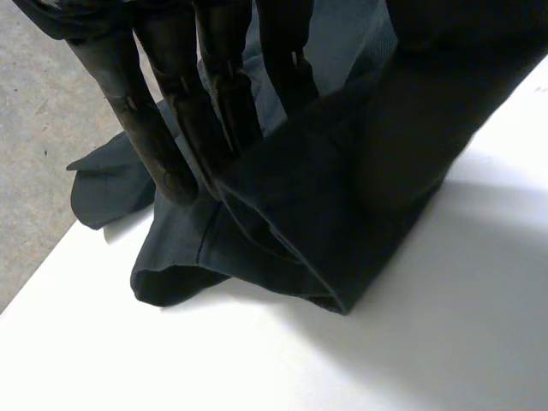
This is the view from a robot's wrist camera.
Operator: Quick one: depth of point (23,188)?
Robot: 53.0 cm
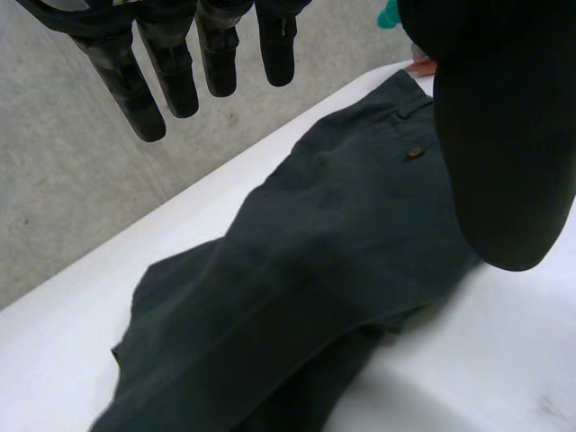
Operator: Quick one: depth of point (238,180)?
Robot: 61.2 cm
